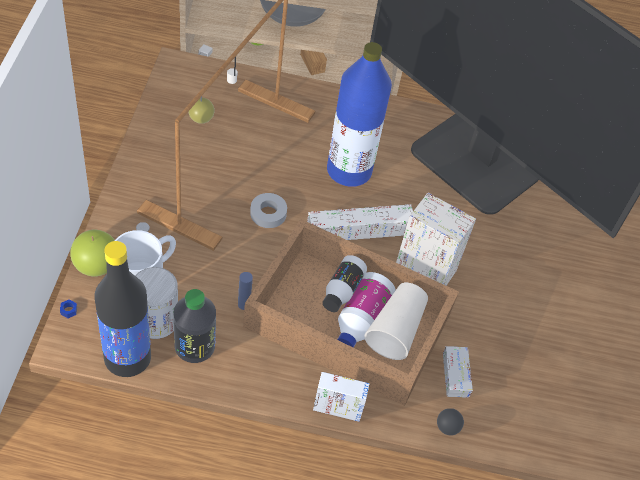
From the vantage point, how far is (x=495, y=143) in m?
1.85

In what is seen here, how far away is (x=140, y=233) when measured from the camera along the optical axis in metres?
1.64

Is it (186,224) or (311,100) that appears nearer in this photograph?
(186,224)

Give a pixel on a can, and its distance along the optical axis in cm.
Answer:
[160,300], 154.6 cm

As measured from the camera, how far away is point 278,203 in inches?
70.82

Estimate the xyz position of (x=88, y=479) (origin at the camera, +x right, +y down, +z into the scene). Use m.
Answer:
(-0.494, 0.511, 2.101)

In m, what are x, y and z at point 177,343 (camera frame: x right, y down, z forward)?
(-0.229, 0.166, 1.585)

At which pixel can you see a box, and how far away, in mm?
(457,372), 1621 mm

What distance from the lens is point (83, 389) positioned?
2.22m

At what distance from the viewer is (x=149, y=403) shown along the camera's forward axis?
87.35 inches

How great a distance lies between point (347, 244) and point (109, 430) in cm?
81.3

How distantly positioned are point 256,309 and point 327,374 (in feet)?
0.54

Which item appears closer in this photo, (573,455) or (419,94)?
(573,455)

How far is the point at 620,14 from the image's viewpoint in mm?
3190

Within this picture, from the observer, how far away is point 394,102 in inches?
79.00

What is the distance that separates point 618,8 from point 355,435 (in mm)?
2159

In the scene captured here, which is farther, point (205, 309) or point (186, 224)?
point (186, 224)

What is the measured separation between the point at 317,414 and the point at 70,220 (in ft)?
3.48

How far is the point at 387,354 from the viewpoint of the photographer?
1626mm
